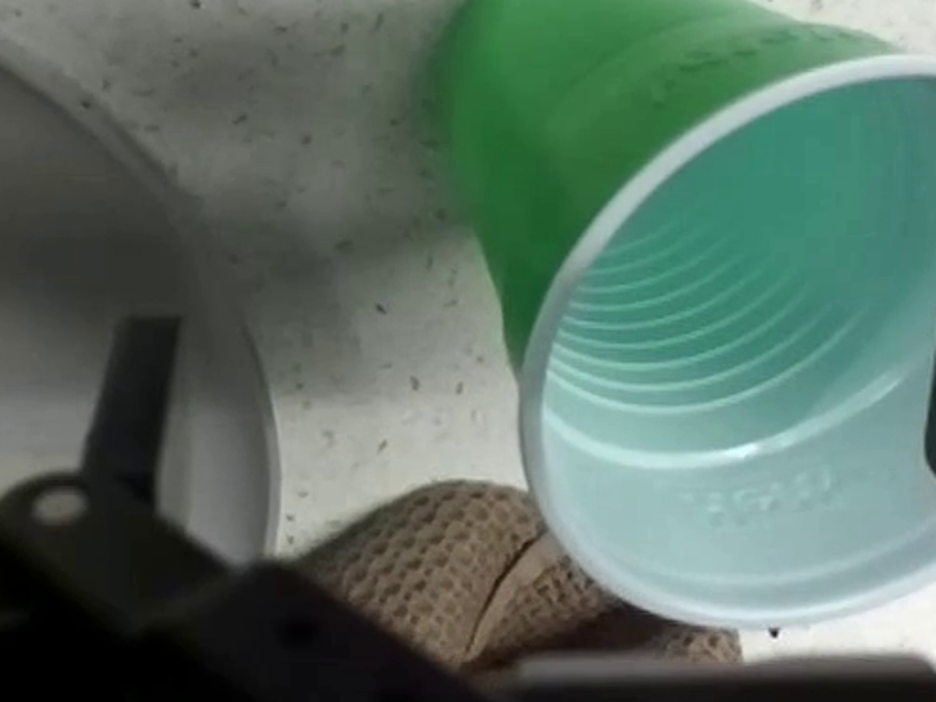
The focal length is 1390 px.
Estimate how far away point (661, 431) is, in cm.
23.6
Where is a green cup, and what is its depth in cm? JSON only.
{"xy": [748, 181], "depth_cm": 24.7}
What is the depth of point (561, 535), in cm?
19.4
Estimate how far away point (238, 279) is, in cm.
30.4
